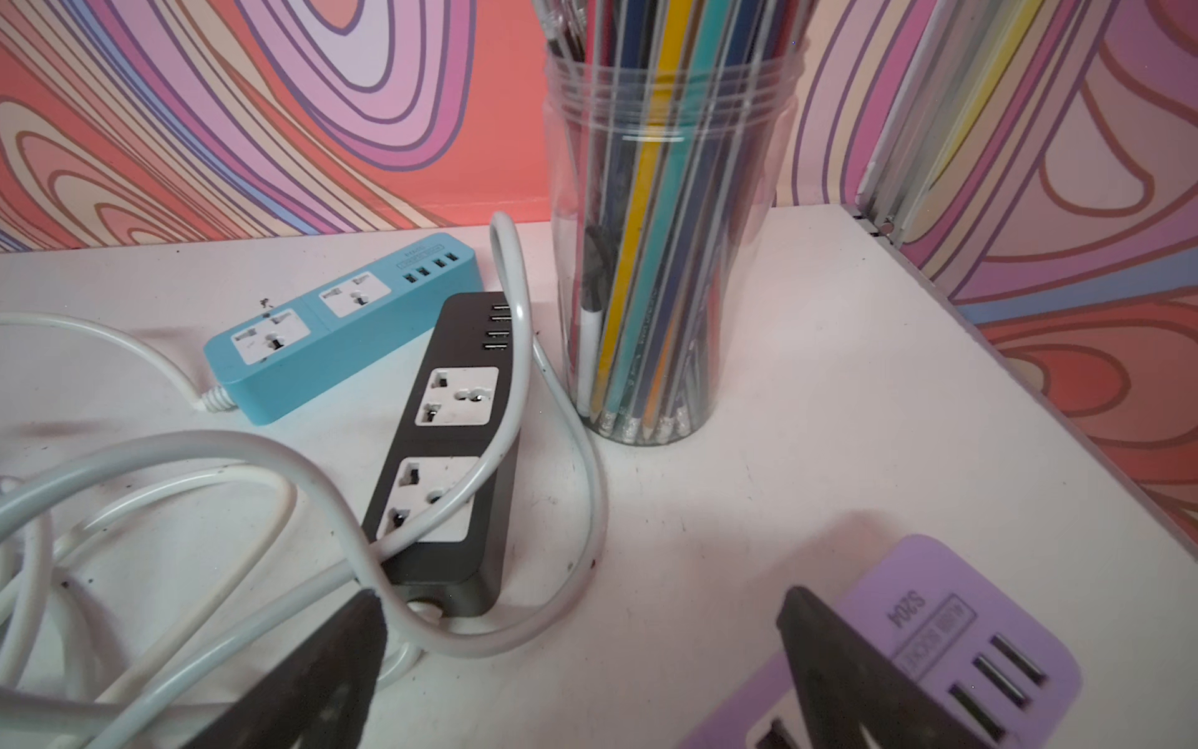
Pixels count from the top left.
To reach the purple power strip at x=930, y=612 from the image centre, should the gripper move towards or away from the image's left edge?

away from

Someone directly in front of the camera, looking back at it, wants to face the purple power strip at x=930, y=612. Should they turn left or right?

left

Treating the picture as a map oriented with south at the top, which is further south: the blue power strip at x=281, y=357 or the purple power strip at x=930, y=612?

the blue power strip

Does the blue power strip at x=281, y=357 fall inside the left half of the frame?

yes

